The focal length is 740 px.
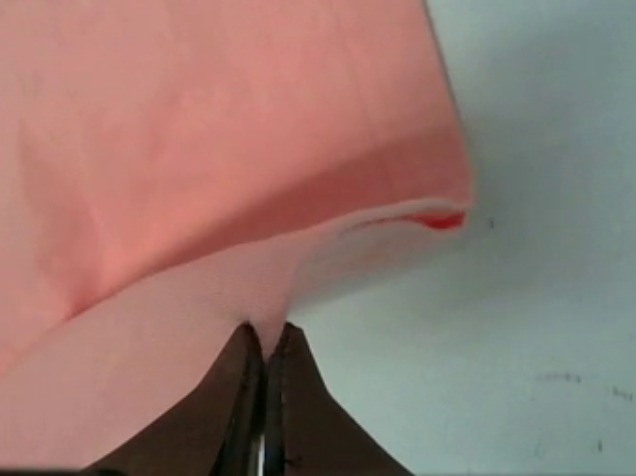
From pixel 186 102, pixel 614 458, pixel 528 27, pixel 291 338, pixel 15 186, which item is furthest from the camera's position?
pixel 614 458

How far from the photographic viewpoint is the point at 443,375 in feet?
0.868

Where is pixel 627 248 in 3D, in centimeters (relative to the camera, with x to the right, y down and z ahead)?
(9.7, 0.3, 23.2)

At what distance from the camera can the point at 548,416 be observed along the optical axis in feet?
0.878

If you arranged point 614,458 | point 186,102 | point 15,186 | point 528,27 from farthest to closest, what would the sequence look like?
point 614,458 > point 15,186 > point 186,102 > point 528,27

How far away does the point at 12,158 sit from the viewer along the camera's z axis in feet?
0.793

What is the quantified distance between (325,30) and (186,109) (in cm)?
4.9

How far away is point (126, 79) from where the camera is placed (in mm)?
225

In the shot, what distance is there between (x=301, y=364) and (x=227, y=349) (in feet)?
0.049

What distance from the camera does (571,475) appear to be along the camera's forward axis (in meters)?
0.280

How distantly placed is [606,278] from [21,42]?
0.649 feet

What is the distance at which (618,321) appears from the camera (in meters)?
0.245

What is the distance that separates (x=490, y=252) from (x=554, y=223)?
22mm

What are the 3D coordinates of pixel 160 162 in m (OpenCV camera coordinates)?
(-0.051, -0.024, 0.237)

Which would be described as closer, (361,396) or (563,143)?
(563,143)

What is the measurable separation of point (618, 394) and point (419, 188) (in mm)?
107

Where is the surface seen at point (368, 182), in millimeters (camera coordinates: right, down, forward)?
(16, -17, 232)

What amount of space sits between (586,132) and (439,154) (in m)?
0.042

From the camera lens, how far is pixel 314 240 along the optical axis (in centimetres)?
23.7

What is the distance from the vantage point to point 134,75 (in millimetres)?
224

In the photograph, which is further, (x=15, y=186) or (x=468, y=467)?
(x=468, y=467)

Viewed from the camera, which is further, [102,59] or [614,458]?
[614,458]

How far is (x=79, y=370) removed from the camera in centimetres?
27.6
